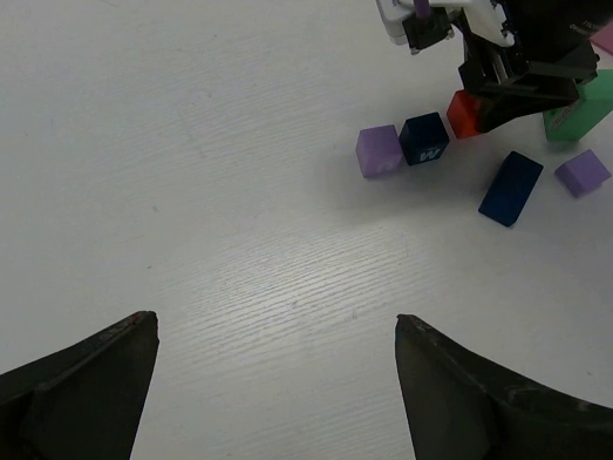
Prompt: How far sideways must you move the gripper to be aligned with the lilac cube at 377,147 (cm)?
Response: Right 7.6cm.

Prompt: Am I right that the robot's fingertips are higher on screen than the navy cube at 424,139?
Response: No.

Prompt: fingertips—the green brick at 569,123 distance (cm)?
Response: ~36.4cm.

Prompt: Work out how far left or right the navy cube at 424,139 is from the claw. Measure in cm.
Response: Right 11.5cm.

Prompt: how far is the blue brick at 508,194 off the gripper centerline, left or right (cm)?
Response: Right 18.7cm.

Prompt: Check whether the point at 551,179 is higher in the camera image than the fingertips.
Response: Yes.

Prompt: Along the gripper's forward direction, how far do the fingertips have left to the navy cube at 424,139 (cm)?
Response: ~24.3cm.

